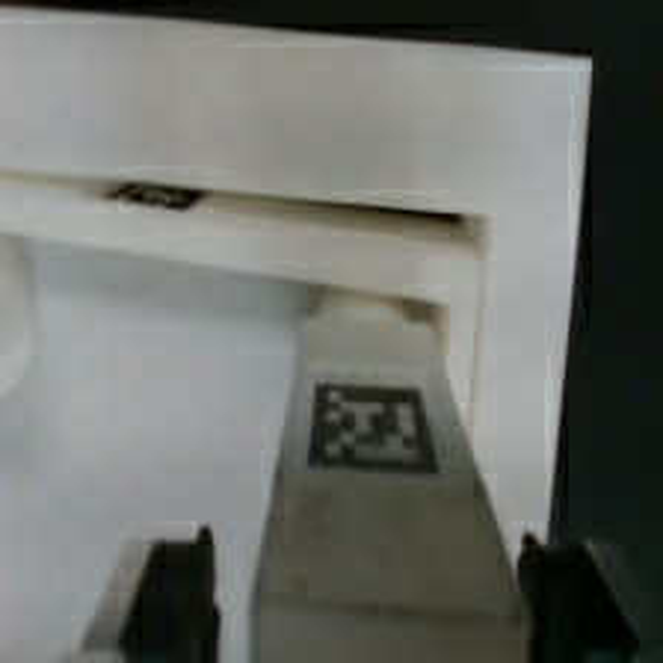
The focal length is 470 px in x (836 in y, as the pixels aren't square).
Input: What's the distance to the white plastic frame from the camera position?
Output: Approximately 4.1 in.
